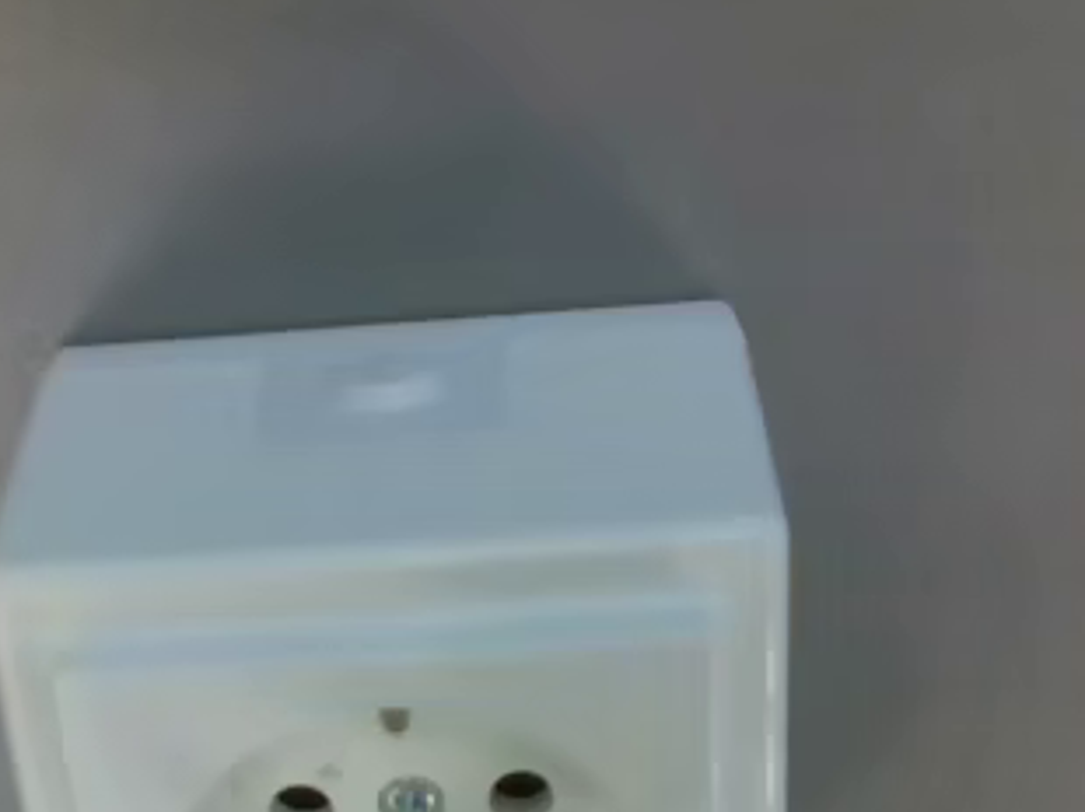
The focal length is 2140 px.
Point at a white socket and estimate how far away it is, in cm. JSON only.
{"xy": [386, 628], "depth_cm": 15.8}
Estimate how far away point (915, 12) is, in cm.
18.1
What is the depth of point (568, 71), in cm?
18.5
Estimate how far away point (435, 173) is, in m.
0.19
